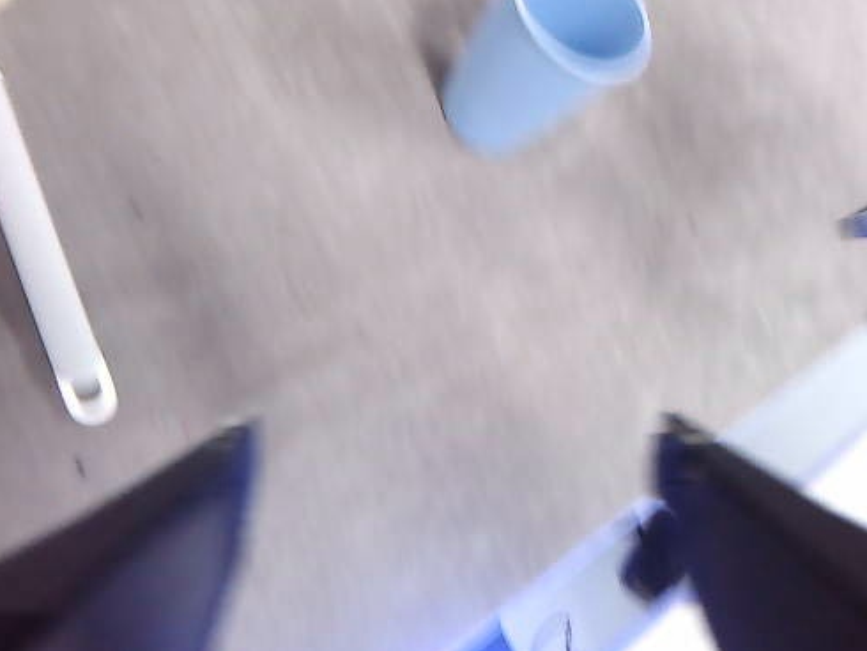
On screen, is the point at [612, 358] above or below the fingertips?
above
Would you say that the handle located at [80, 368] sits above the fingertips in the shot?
yes
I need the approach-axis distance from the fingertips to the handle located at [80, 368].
195 mm
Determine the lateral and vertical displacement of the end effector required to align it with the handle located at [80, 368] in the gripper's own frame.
left 157 mm; down 80 mm
